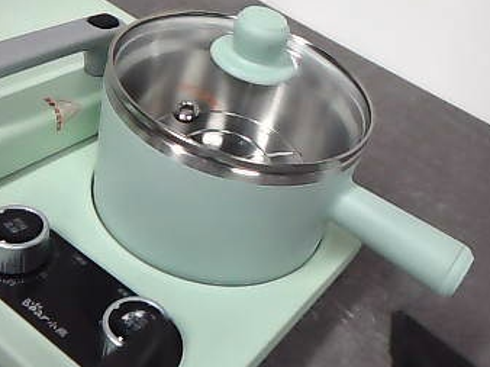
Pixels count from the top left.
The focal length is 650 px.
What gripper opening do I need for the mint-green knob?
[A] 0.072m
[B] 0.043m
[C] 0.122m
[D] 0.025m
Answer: [B] 0.043m
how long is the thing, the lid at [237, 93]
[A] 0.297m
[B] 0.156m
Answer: [B] 0.156m
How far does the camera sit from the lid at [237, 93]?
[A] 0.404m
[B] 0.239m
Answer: [A] 0.404m
